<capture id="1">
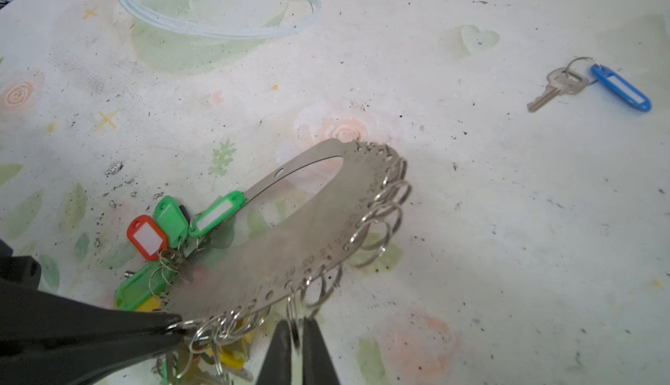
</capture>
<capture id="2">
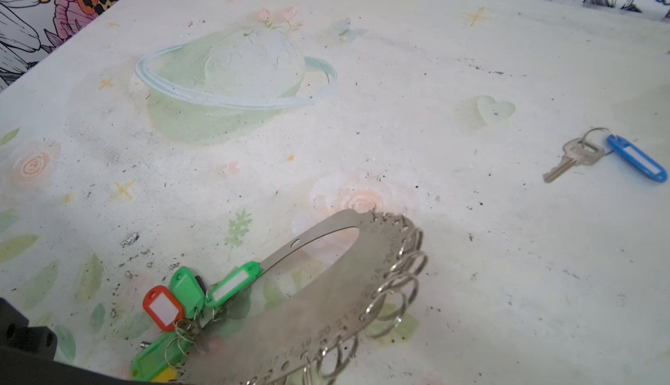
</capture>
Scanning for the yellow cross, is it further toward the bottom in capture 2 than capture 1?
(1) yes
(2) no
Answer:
(1) yes
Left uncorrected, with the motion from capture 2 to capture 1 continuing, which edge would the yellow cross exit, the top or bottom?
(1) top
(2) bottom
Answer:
(1) top
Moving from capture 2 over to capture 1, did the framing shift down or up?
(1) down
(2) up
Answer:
(1) down
